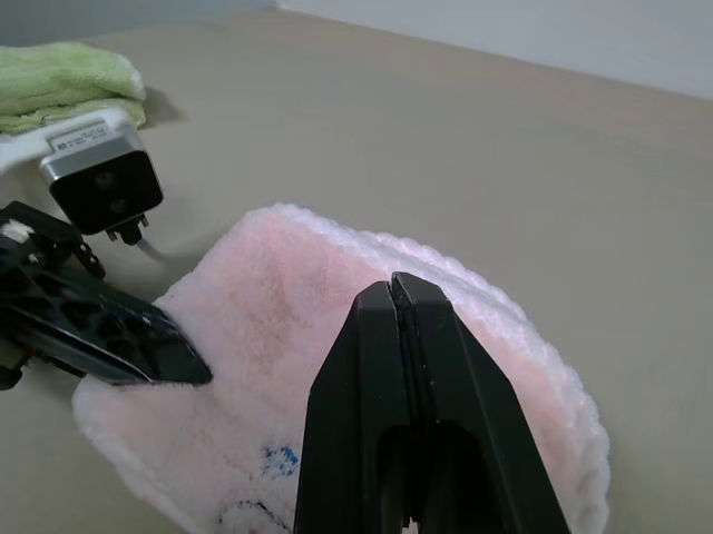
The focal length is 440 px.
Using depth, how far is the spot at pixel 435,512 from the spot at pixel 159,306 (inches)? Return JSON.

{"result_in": 4.7}

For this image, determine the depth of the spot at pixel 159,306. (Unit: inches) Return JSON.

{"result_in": 6.0}

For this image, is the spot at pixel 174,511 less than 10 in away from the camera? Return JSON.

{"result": true}

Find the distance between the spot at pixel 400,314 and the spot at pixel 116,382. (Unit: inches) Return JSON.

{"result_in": 4.4}

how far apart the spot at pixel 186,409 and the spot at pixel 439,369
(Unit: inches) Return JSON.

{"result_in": 3.8}

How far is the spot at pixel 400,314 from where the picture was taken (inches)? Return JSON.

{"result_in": 3.1}

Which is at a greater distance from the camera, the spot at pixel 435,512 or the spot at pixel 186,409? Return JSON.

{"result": "spot at pixel 186,409"}

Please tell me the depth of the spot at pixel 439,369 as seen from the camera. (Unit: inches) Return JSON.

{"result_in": 2.5}

